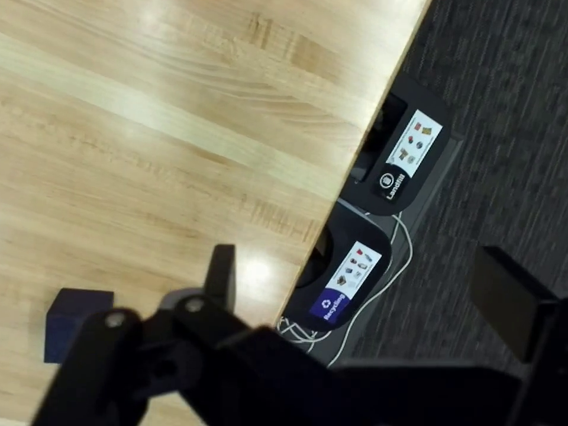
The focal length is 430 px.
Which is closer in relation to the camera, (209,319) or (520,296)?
(209,319)

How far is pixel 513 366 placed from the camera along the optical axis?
187.8cm

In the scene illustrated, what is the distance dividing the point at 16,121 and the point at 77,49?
81 millimetres

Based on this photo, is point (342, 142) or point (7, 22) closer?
point (7, 22)

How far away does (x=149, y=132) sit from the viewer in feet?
1.285

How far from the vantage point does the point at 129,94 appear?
0.378 metres

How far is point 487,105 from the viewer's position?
4.924 feet

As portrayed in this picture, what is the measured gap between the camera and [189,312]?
0.109 meters

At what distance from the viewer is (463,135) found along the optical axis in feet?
4.970

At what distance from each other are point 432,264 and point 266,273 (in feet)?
4.304

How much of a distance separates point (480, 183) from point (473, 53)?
449 mm

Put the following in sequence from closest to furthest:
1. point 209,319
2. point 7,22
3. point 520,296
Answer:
1. point 209,319
2. point 520,296
3. point 7,22

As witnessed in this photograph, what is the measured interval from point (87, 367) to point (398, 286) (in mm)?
1632

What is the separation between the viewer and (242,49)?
0.387 m

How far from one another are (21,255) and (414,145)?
2.677 feet

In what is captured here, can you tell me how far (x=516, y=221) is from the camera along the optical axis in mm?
1659

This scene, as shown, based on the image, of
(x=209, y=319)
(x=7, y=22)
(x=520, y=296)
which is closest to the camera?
(x=209, y=319)

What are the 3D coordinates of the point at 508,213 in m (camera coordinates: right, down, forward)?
(0.839, 0.003, 1.640)

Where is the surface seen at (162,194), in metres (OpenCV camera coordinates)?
(-0.116, -0.018, 0.411)

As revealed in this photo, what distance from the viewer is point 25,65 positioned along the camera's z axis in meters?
0.355

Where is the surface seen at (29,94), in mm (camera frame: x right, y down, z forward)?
(-215, -100, 362)

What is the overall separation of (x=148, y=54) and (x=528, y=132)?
61.03 inches
